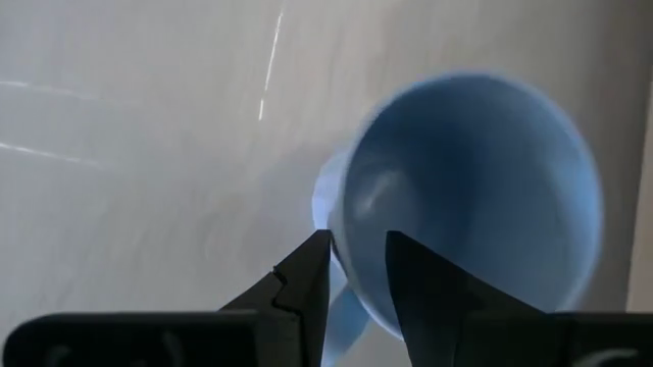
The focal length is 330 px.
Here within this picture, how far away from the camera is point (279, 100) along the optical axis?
7.34 inches

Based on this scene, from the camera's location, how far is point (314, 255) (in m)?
0.08

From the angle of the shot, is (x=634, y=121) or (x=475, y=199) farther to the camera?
(x=634, y=121)

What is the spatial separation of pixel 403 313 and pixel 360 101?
0.14 metres

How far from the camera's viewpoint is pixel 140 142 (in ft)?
0.57

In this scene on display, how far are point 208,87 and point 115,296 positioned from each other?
12.1cm

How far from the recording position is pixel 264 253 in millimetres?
182

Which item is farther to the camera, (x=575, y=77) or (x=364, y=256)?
(x=575, y=77)

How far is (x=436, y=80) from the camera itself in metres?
0.11

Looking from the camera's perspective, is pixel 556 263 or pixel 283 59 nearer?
pixel 556 263

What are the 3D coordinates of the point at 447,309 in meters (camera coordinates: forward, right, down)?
(0.063, 0.023, 0.023)

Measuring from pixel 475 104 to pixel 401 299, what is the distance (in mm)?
74

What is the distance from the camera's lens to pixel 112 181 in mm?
172

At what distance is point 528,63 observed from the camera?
0.692 feet

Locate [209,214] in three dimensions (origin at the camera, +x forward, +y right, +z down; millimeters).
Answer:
(179, -65, 15)

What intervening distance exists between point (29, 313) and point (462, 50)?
280 mm

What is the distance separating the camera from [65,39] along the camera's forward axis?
17.1 cm
